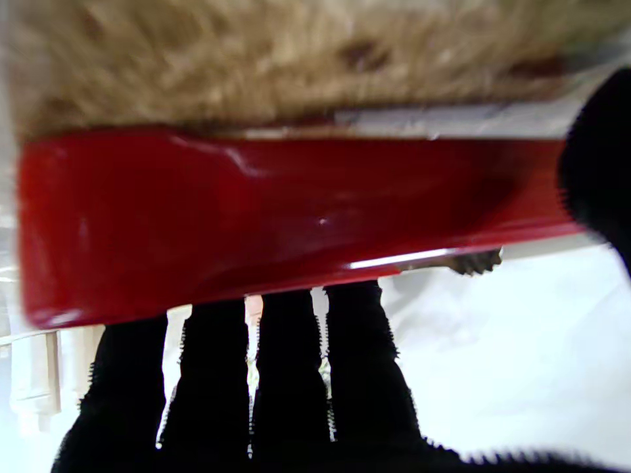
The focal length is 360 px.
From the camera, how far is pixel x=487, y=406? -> 59.7 cm
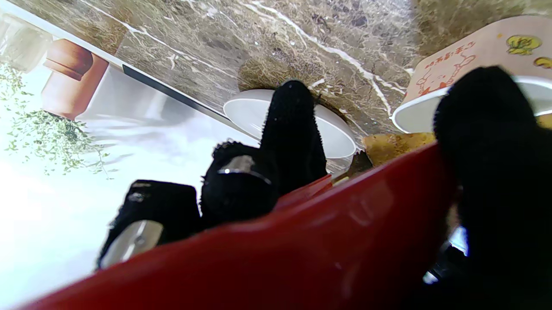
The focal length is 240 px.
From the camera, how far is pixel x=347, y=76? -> 27.8 cm
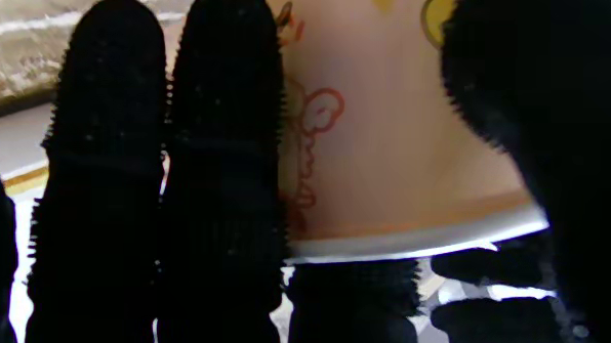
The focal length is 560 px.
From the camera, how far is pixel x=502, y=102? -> 7.4 cm
